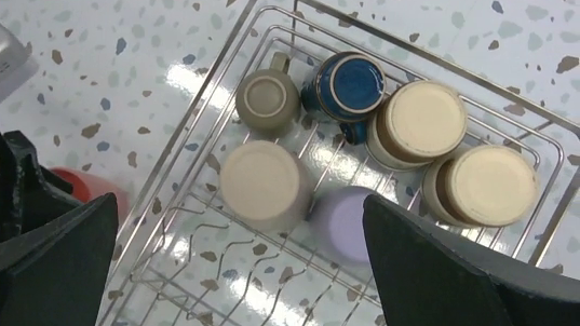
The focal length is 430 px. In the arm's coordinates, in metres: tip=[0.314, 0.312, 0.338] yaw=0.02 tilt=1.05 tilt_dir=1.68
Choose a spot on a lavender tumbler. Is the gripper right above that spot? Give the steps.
Lavender tumbler: at (338, 209)
Where the gripper would land: (276, 217)
Error right in the picture ≈ 0.045 m
Error up in the picture ≈ 0.006 m
Picture right, in the arm's axes = (cos(yaw), sin(yaw)) = (cos(0.02), sin(0.02)) = (1.000, 0.020)
Picture up, in the arm's axes = (-sin(yaw), cos(yaw)) = (-0.020, 1.000)
Move = error right × picture right + error up × picture up = 0.045 × (1.000, 0.020) + 0.006 × (-0.020, 1.000) = (0.045, 0.007) m
New position = tip + move = (0.314, 0.312) + (0.045, 0.007) = (0.359, 0.319) m
Length of the move = √(0.045² + 0.007²) = 0.046 m
Lined up (within 0.02 m)? 0.046 ≥ 0.02, so no
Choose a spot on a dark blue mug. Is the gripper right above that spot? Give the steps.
Dark blue mug: at (344, 91)
Where the gripper would land: (276, 217)
Error right in the picture ≈ 0.055 m
Error up in the picture ≈ 0.107 m
Picture right, in the arm's axes = (cos(yaw), sin(yaw)) = (cos(0.02), sin(0.02)) = (1.000, 0.020)
Picture up, in the arm's axes = (-sin(yaw), cos(yaw)) = (-0.020, 1.000)
Move = error right × picture right + error up × picture up = 0.055 × (1.000, 0.020) + 0.107 × (-0.020, 1.000) = (0.053, 0.108) m
New position = tip + move = (0.314, 0.312) + (0.053, 0.108) = (0.367, 0.420) m
Length of the move = √(0.053² + 0.108²) = 0.120 m
Lined up (within 0.02 m)? 0.120 ≥ 0.02, so no
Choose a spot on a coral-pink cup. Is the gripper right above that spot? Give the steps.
Coral-pink cup: at (89, 186)
Where the gripper would land: (276, 217)
Error right in the picture ≈ -0.179 m
Error up in the picture ≈ 0.031 m
Picture right, in the arm's axes = (cos(yaw), sin(yaw)) = (cos(0.02), sin(0.02)) = (1.000, 0.020)
Picture up, in the arm's axes = (-sin(yaw), cos(yaw)) = (-0.020, 1.000)
Move = error right × picture right + error up × picture up = -0.179 × (1.000, 0.020) + 0.031 × (-0.020, 1.000) = (-0.180, 0.027) m
New position = tip + move = (0.314, 0.312) + (-0.180, 0.027) = (0.134, 0.339) m
Length of the move = √((-0.180)² + 0.027²) = 0.182 m
Lined up (within 0.02 m)? 0.182 ≥ 0.02, so no
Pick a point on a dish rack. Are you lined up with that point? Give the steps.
Dish rack: at (224, 312)
Where the gripper would land: (276, 217)
Error right in the picture ≈ -0.072 m
Error up in the picture ≈ -0.099 m
Picture right, in the arm's axes = (cos(yaw), sin(yaw)) = (cos(0.02), sin(0.02)) = (1.000, 0.020)
Picture up, in the arm's axes = (-sin(yaw), cos(yaw)) = (-0.020, 1.000)
Move = error right × picture right + error up × picture up = -0.072 × (1.000, 0.020) + (-0.099) × (-0.020, 1.000) = (-0.070, -0.100) m
New position = tip + move = (0.314, 0.312) + (-0.070, -0.100) = (0.244, 0.212) m
Length of the move = √((-0.070)² + (-0.100)²) = 0.122 m
Lined up (within 0.02 m)? 0.122 ≥ 0.02, so no
